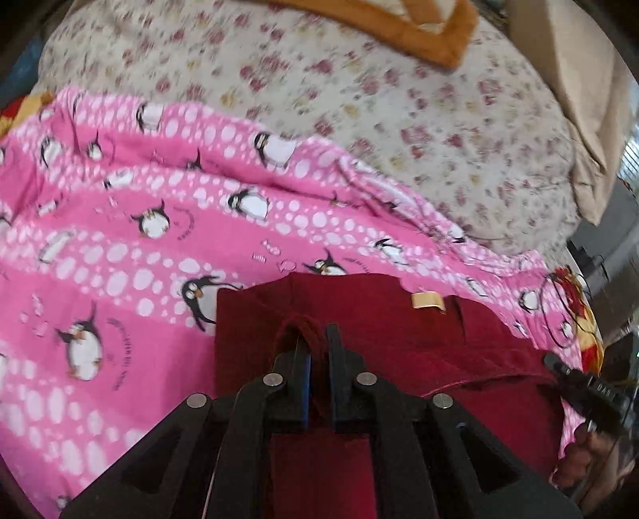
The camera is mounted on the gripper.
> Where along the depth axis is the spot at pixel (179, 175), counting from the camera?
25.2 cm
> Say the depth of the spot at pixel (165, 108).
22.4 cm
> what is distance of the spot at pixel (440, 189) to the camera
35.1 cm
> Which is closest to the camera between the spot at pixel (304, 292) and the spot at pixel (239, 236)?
the spot at pixel (304, 292)
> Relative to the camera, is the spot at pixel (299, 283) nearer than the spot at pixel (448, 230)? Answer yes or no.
yes
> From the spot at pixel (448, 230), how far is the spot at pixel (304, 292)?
28.3 cm
